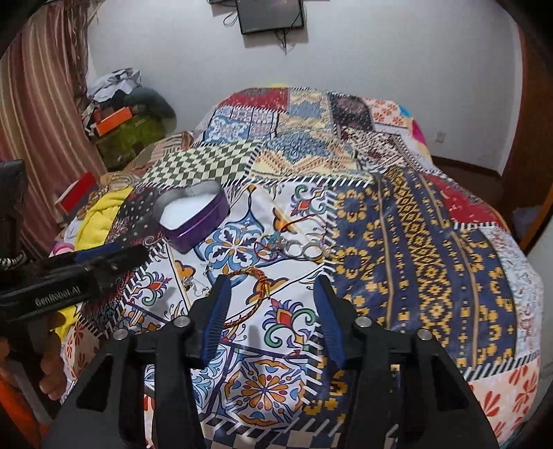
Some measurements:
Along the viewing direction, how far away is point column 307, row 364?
around 0.139m
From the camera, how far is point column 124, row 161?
around 1.316m
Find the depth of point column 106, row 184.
around 0.767m
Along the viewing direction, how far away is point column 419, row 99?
around 1.010m
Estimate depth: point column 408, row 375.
around 0.051m
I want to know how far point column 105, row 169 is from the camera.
around 1.355m
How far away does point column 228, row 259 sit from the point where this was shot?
around 0.218m
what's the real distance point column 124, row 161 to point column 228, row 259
around 1.633m
